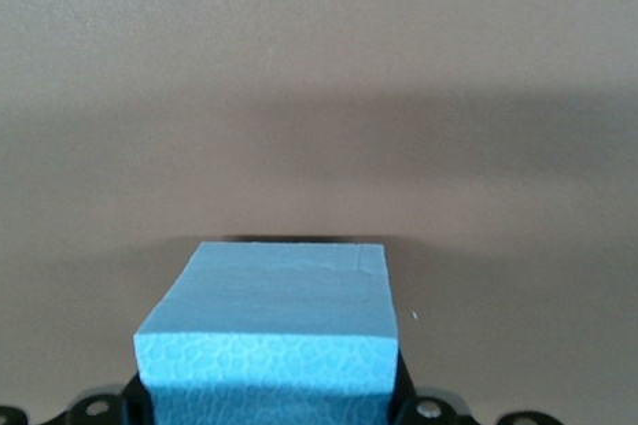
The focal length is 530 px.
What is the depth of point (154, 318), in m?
0.127
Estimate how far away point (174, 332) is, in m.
0.120
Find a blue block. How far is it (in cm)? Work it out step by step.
Position in the image: (268, 348)
Edge pixels: (139, 368), (395, 368)
Size in the image = 395 - 139 = 256 px
True size ≈ 5.9 cm
Distance from the camera = focal length * true size / size in the image = 530 * 5.9 / 256 = 12.2 cm
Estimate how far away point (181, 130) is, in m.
0.180
